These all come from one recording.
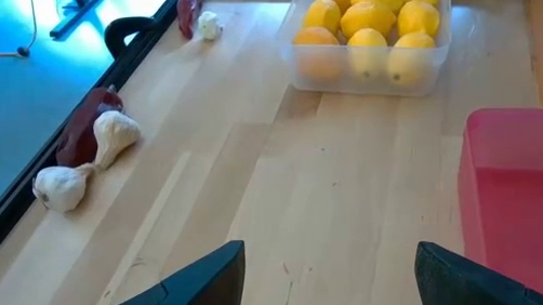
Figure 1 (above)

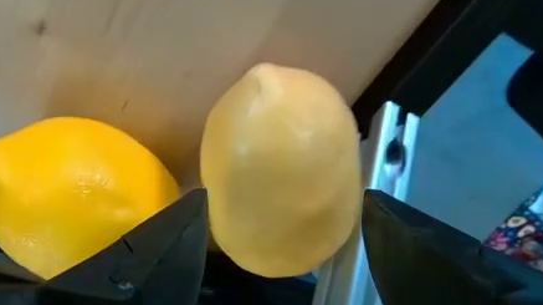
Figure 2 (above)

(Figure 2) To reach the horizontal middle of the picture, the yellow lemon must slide right.
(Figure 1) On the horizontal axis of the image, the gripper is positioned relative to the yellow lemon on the left.
